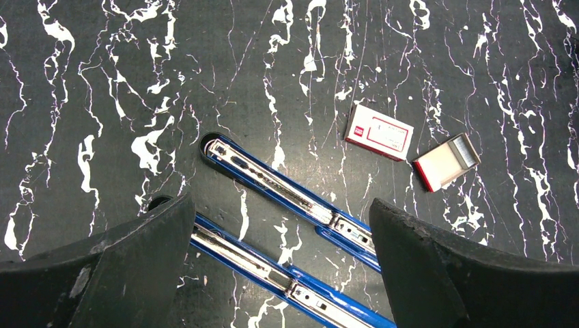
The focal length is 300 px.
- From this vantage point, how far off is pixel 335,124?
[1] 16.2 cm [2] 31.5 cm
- [2]
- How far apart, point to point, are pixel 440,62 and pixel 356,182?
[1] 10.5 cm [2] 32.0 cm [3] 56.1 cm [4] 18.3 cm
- [4]
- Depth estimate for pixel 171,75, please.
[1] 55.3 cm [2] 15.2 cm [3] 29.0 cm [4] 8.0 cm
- [3]
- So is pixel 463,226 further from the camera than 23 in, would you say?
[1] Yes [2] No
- [2]
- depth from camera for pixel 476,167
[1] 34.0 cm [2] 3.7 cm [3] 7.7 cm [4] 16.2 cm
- [1]
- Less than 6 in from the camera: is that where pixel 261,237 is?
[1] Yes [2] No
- [2]
